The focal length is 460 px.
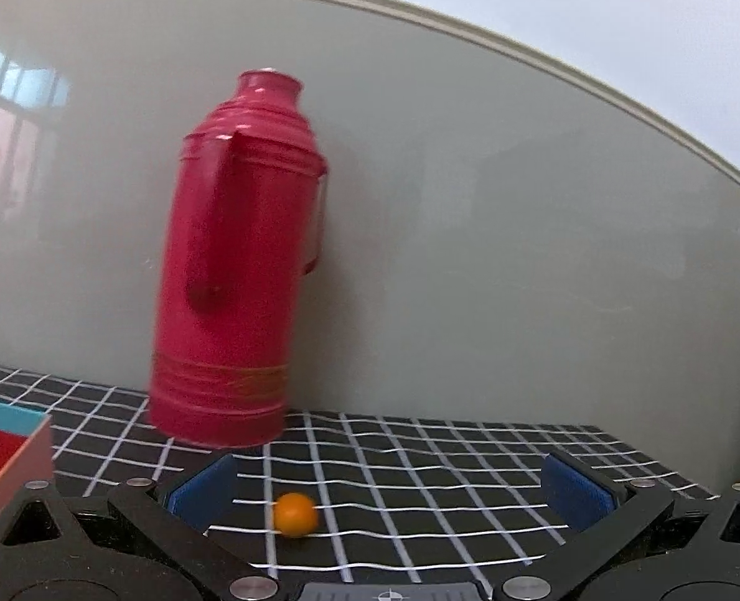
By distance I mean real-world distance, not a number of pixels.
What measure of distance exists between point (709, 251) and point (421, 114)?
23.72 inches

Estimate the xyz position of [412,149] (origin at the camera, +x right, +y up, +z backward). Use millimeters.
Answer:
(52, 188, -558)

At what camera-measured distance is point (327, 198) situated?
539mm

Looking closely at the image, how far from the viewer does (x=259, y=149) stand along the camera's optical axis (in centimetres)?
37.2

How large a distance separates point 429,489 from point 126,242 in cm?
42.1

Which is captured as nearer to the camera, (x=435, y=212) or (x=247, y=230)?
(x=247, y=230)

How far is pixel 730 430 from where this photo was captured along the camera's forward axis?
2.566 feet

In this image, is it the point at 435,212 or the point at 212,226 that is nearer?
the point at 212,226

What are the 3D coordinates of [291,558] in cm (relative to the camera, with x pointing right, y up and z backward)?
(-5.0, -15.8, -25.4)

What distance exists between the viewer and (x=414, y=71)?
1.801ft

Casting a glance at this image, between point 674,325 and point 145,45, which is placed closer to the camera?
point 145,45

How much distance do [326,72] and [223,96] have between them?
0.128 meters

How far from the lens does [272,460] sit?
386 millimetres

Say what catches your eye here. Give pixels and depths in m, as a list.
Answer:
- orange fruit (296,513): 0.272 m
- box (5,473): 0.175 m

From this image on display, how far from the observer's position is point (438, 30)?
1.806ft

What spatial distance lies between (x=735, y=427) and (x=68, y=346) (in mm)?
1248

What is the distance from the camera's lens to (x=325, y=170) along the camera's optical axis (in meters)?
0.434

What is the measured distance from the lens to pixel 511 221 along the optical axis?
23.53 inches
